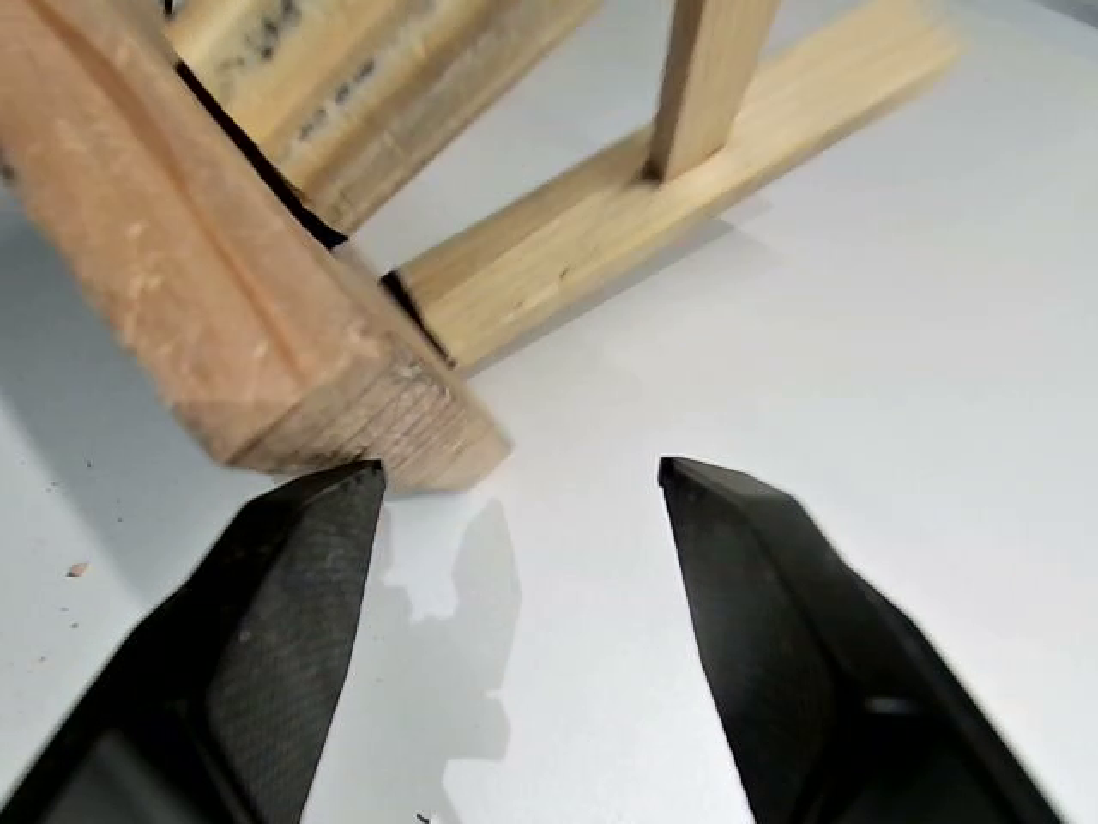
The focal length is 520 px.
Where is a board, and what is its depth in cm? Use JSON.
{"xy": [345, 414], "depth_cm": 9.1}
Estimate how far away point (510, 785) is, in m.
0.136
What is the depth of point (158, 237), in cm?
8.2
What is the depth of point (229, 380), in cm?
8.0
